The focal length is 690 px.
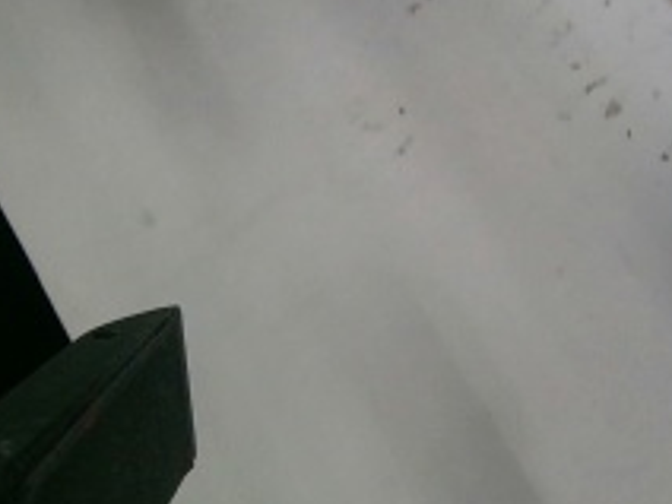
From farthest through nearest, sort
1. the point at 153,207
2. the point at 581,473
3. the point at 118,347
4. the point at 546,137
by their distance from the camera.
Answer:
the point at 153,207, the point at 546,137, the point at 581,473, the point at 118,347

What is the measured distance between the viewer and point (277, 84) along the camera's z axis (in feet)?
0.797

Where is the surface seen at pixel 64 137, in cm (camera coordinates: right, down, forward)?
(-9.2, -3.9, 25.4)

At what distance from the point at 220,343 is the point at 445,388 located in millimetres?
72

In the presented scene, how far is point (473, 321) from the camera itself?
20.5 centimetres

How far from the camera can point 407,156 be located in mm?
225

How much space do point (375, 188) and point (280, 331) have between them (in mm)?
55

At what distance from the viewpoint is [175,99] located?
0.249 metres

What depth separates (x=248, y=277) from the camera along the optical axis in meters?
0.225

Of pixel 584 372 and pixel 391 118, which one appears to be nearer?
pixel 584 372

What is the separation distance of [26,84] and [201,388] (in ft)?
0.425

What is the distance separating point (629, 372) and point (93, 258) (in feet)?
0.570

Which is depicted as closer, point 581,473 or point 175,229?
point 581,473

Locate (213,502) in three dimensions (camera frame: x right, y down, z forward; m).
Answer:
(-0.036, 0.075, 0.206)

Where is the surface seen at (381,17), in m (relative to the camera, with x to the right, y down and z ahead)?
(0.017, -0.080, 0.242)

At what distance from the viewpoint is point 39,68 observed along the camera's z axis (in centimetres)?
26.4

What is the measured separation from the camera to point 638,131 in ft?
0.693

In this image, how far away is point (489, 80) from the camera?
0.744 feet

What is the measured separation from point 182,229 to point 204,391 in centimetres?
5.4

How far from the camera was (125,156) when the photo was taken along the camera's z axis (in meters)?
0.247

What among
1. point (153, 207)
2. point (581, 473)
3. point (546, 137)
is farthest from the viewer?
point (153, 207)

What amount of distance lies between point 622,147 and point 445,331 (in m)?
0.081

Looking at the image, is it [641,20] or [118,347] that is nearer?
[118,347]
